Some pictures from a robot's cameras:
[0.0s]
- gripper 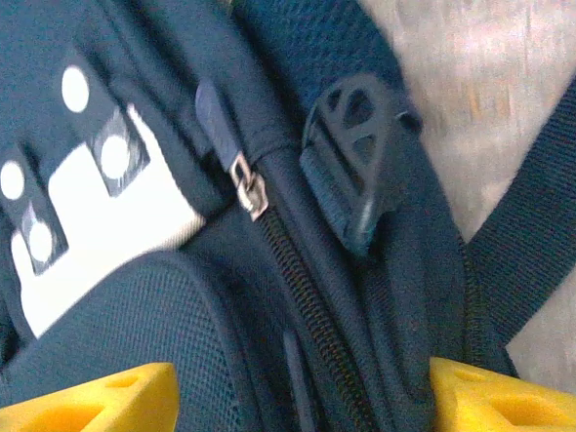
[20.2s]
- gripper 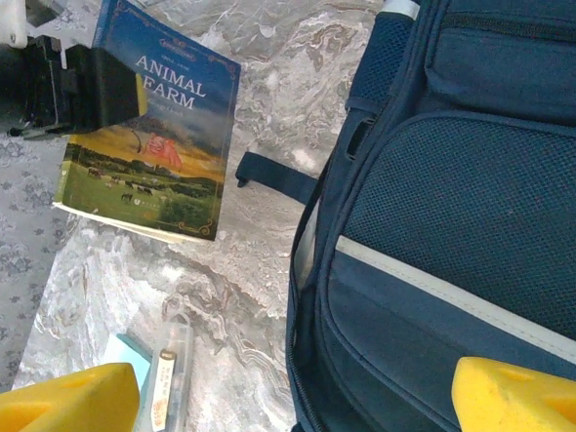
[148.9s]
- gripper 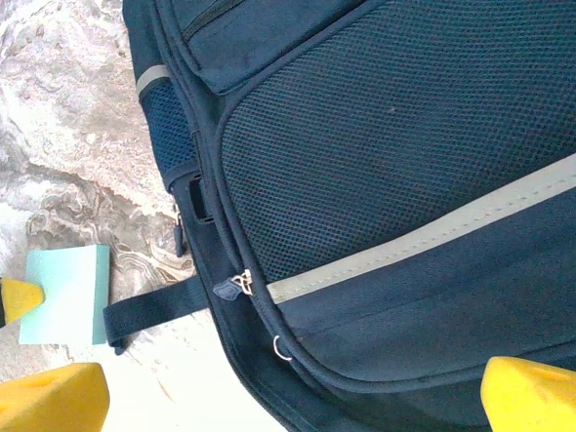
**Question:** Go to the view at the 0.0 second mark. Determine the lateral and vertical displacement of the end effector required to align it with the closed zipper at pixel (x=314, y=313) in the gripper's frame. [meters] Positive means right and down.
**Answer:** 0.004, -0.022

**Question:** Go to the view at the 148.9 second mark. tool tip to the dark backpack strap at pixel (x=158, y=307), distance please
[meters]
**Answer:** 0.202

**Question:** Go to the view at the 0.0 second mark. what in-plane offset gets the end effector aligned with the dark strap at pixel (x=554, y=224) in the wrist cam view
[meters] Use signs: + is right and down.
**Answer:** 0.066, -0.032

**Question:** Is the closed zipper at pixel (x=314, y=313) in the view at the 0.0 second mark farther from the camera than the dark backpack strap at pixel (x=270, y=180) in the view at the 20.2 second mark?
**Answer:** nope

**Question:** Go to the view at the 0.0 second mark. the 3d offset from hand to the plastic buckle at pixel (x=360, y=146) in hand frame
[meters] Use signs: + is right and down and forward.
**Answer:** 0.013, -0.055, 0.008

